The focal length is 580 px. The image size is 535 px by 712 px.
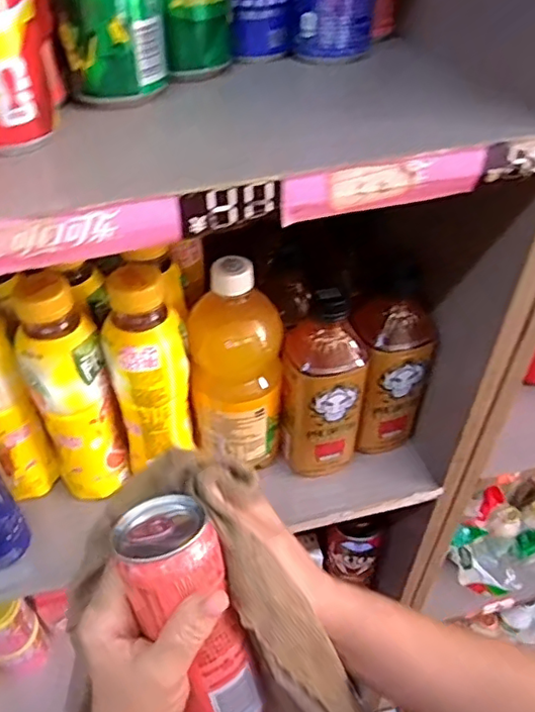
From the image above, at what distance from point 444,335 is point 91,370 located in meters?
0.291

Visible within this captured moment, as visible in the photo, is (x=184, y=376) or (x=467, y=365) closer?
(x=184, y=376)

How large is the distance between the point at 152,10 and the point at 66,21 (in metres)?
0.051

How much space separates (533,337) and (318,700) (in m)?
0.301

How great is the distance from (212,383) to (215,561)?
0.639 ft

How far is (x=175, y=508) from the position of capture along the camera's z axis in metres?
0.317

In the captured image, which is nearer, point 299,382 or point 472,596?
point 299,382

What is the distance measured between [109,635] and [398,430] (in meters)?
0.341

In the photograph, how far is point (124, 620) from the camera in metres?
0.304

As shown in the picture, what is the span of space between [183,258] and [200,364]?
0.115m

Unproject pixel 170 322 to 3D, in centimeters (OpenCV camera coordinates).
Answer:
(-7.3, -2.4, 43.4)

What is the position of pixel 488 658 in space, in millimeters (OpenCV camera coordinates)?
(131, 181, 347)

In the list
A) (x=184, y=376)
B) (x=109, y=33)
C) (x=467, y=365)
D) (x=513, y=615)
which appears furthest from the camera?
(x=513, y=615)

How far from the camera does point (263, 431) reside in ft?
1.662

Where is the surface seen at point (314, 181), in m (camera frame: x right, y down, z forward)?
(0.023, -0.088, 0.309)

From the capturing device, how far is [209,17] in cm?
40.4

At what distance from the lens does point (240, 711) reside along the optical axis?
0.326 metres

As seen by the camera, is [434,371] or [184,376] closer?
[184,376]

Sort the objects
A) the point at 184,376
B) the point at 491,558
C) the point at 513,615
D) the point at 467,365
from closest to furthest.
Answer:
the point at 184,376, the point at 467,365, the point at 491,558, the point at 513,615

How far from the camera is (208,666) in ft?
1.008

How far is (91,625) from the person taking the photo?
300 millimetres

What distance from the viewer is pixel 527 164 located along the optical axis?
1.130 feet

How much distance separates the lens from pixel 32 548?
499mm
